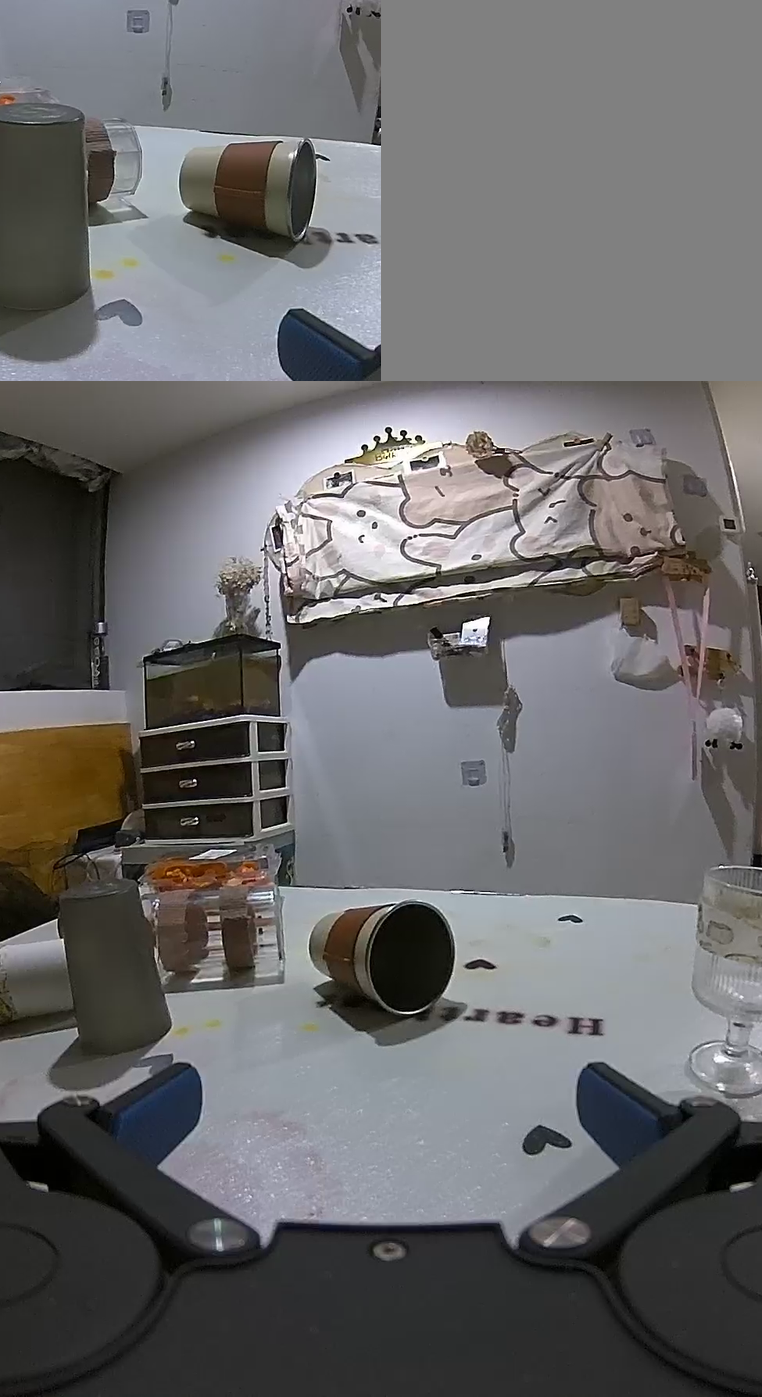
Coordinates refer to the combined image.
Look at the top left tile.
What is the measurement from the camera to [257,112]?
1391 mm

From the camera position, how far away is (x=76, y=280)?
0.328 meters

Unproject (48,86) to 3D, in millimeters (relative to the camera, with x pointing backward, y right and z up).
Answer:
(-1326, -357, 264)

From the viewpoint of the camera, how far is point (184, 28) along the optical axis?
4.299 ft

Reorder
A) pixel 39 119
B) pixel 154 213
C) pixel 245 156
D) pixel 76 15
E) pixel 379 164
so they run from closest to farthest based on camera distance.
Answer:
1. pixel 39 119
2. pixel 245 156
3. pixel 154 213
4. pixel 379 164
5. pixel 76 15

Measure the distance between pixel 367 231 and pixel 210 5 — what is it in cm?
95.2

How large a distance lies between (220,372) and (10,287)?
5.23 inches

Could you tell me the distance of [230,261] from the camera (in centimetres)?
40.2

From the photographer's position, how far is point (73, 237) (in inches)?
12.54

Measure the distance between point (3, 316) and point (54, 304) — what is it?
0.104ft

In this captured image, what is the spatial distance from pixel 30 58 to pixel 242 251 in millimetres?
1053

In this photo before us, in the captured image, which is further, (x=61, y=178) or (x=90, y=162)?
(x=90, y=162)

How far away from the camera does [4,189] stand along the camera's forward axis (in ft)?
0.959

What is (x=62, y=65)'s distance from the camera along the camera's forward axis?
1.315m

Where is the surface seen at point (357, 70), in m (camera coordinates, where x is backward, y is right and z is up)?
(-1.372, 0.453, 0.313)

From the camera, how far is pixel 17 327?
29.2cm

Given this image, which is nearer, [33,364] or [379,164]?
[33,364]
